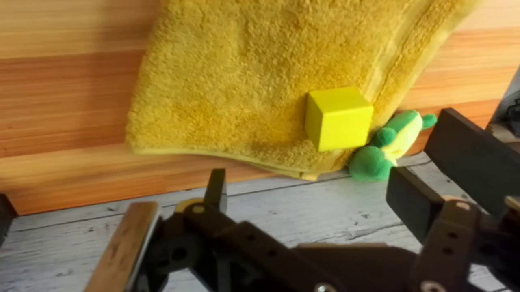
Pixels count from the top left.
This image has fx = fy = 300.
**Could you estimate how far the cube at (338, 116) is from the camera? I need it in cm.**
17.3cm, roughly.

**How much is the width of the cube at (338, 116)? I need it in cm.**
I'd put it at 4.0cm.

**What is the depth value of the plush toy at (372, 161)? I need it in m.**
It's roughly 0.217m from the lens.

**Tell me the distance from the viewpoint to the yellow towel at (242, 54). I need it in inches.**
Roughly 6.5in from the viewpoint.

